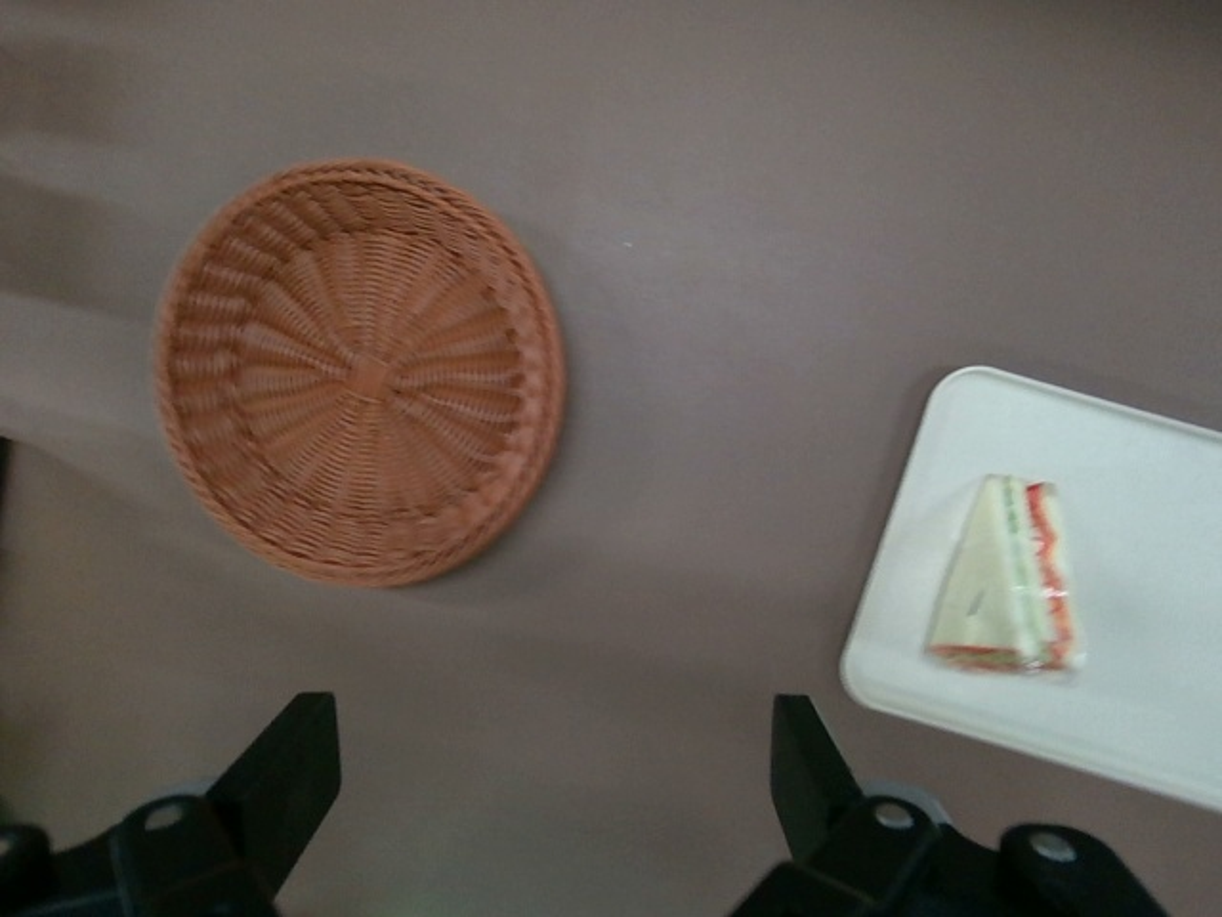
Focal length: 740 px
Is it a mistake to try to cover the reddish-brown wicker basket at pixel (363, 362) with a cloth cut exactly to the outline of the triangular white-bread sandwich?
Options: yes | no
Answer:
yes
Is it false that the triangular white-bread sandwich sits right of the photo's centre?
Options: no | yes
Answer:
no
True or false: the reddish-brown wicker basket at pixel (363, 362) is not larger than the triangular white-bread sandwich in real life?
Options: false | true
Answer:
false
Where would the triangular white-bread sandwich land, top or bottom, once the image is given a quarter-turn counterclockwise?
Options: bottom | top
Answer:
top
